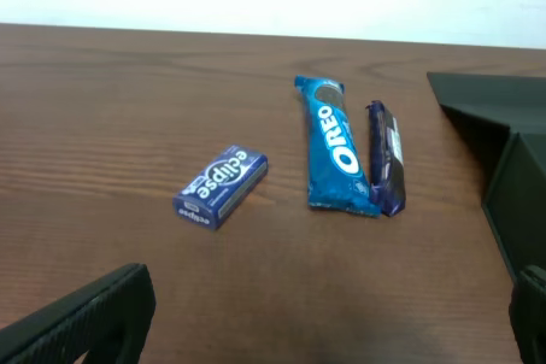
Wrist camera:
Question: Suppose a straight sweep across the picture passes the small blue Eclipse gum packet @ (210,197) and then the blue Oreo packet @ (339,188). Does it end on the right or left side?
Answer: right

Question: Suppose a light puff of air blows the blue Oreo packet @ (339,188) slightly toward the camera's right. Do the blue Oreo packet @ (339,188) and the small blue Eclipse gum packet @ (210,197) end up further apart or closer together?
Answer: further apart

